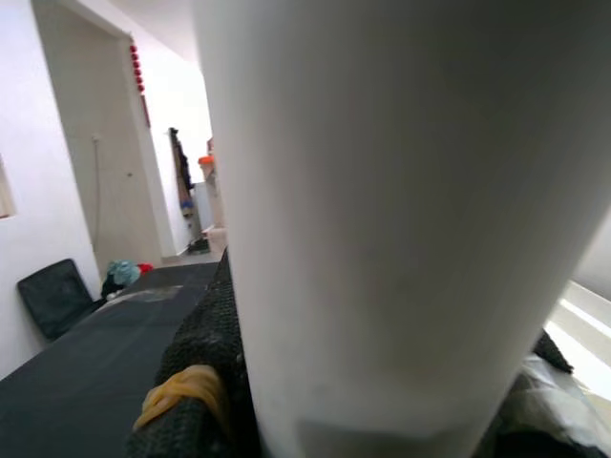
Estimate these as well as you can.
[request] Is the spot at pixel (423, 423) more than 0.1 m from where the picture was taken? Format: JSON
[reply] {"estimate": false}
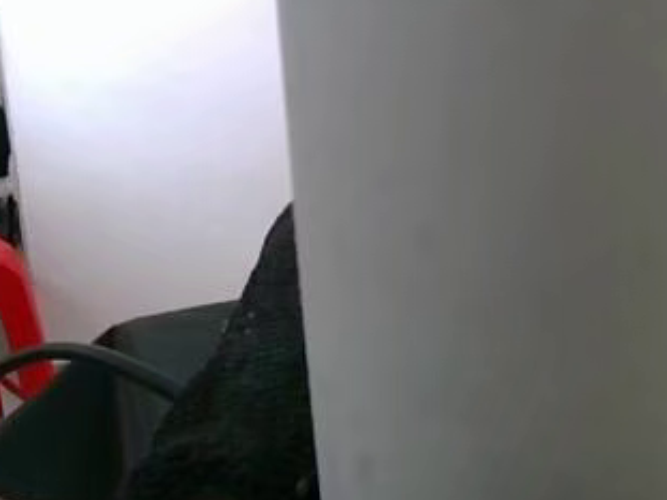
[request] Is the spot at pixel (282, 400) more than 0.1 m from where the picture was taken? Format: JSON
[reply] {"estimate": false}
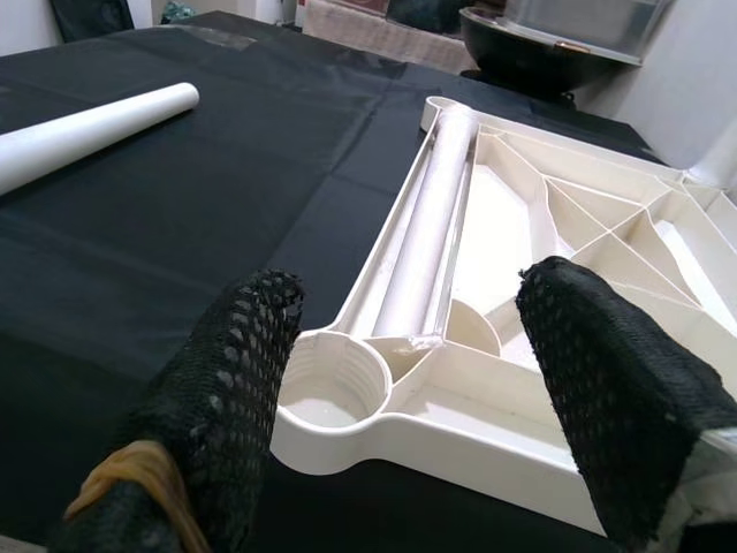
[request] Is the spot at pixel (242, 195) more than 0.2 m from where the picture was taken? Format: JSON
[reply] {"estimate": true}
